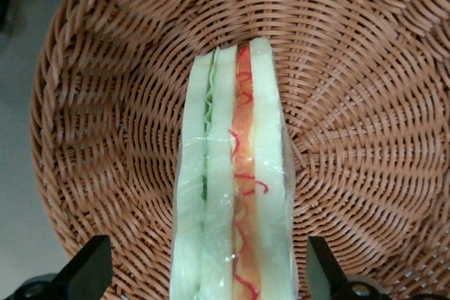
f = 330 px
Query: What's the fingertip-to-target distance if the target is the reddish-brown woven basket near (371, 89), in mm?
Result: 129mm
